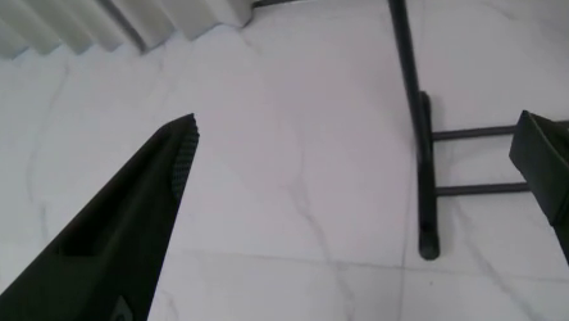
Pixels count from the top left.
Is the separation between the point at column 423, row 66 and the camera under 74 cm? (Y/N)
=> N.
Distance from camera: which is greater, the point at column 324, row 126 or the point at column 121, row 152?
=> The point at column 121, row 152.
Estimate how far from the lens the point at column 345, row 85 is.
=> 112.7 cm.
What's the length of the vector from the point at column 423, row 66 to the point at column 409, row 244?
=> 49.0 cm.
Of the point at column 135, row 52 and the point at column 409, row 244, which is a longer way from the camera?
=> The point at column 135, row 52.
